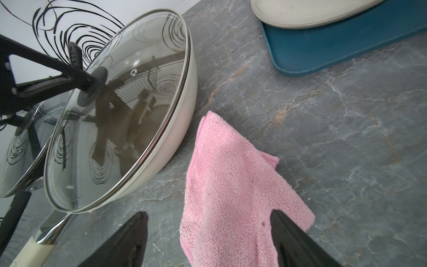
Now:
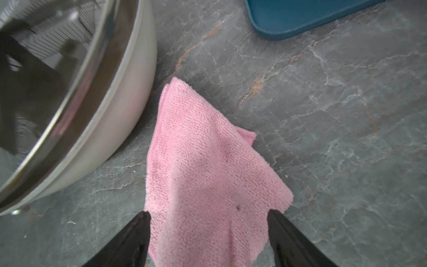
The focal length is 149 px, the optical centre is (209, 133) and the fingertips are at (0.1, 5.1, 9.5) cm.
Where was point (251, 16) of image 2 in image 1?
[273, 58]
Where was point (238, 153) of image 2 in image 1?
[262, 175]
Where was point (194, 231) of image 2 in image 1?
[225, 239]
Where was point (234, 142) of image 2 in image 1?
[259, 165]
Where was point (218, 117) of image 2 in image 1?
[245, 143]
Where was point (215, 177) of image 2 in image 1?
[242, 194]
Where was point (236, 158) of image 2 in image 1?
[261, 179]
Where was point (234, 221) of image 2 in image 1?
[259, 236]
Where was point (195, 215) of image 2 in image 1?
[226, 225]
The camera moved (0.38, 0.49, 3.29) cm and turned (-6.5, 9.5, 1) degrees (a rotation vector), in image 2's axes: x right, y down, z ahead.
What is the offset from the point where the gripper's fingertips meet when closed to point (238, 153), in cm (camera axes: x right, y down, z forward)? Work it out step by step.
Same point in image 1: (262, 175)
Lens distortion: small
Corrected for the turn = (262, 175) rotated by (6.5, -9.5, -1) degrees = (235, 155)
Disparity in x = 235 − 238 = -3 px, too small to triangulate
Depth by eye ≈ 13.2 cm
Right of the camera = (x − centre x) × depth ÷ focal length = (238 − 209) × 13.2 ÷ 149 = 2.6 cm
Down from the camera = (y − centre y) × depth ÷ focal length = (153 − 133) × 13.2 ÷ 149 = 1.8 cm
From the fingertips = (right, down, depth) − fingertips = (2.6, 1.8, 13.2) − (0.1, 5.1, 9.5) = (2.5, -3.3, 3.7) cm
Between the fingers? no
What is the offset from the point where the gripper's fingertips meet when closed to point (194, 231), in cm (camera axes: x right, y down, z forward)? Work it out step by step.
Same point in image 1: (225, 239)
Lens distortion: small, but non-square pixels can throw off triangulation
Depth by eye ≈ 11.6 cm
Right of the camera ≈ -1.1 cm
Down from the camera ≈ 7.2 cm
From the fingertips = (right, down, depth) − fingertips = (-1.1, 7.2, 11.6) − (0.1, 5.1, 9.5) = (-1.2, 2.1, 2.1) cm
Between the fingers? no
